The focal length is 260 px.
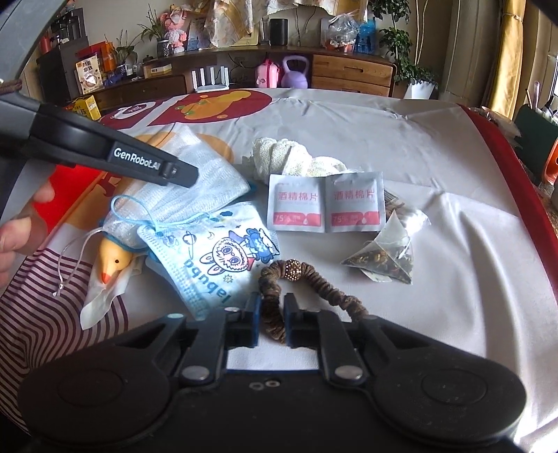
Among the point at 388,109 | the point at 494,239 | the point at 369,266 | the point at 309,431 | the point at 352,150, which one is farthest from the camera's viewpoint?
the point at 388,109

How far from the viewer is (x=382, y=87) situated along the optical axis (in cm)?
132.5

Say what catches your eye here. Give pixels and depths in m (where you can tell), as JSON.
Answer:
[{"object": "brown scrunchie", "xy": [299, 289]}, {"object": "tablecloth", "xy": [454, 156], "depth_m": 0.328}]

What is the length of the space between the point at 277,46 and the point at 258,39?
18.6cm

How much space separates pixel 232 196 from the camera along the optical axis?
0.228 metres

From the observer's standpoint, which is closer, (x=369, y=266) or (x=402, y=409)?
(x=402, y=409)

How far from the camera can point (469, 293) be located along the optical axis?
171mm

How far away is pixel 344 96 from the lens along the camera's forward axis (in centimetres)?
50.4

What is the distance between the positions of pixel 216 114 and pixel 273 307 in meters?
0.396

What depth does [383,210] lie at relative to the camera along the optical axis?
0.634ft

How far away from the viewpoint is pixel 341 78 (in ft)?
4.402

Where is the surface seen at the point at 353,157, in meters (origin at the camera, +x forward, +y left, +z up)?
(0.314, -0.103, 0.104)

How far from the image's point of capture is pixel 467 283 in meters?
0.178

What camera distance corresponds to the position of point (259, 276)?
178mm

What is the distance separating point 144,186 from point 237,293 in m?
0.111

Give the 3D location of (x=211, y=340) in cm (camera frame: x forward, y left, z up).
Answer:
(7.2, 1.8, -3.0)

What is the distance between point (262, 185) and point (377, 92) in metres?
1.548

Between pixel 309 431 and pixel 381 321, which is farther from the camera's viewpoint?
pixel 381 321
